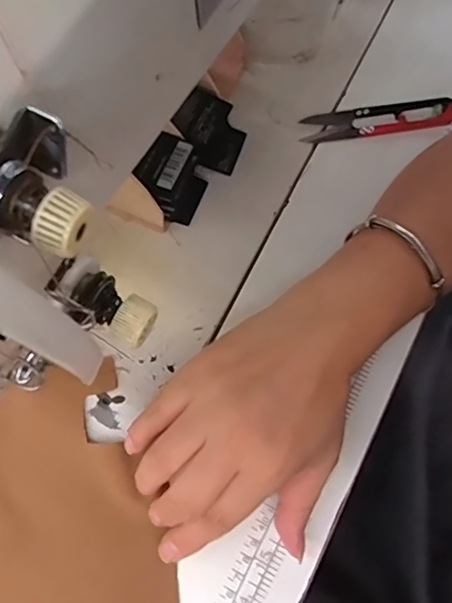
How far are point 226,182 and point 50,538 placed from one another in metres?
0.250

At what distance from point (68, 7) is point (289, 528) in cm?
25.7

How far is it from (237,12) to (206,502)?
0.212m

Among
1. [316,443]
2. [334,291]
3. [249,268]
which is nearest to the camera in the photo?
[316,443]

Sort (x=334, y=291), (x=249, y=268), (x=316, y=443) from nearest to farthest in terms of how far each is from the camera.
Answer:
(x=316, y=443) → (x=334, y=291) → (x=249, y=268)

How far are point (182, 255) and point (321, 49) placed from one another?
180mm

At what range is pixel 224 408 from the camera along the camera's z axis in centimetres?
25.4

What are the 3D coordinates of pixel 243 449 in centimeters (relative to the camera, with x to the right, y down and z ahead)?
(0.9, 7.2, 24.9)

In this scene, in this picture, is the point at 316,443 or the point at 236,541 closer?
the point at 316,443

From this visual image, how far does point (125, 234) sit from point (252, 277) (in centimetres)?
8.8

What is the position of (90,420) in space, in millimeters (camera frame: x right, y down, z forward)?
(-82, 72, 306)

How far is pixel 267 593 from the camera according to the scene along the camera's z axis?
288 mm

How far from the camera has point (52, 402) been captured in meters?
0.298

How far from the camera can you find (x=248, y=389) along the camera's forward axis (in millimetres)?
257

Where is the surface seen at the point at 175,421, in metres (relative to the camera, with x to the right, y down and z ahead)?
(-0.026, 0.061, 0.260)

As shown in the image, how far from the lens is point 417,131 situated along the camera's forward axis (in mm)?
370

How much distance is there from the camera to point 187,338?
32.3 cm

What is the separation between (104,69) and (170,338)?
0.201 metres

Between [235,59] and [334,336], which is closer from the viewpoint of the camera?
[334,336]

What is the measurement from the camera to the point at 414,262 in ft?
0.936

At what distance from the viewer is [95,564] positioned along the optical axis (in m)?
0.290

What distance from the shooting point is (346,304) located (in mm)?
281

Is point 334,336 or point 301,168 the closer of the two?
point 334,336
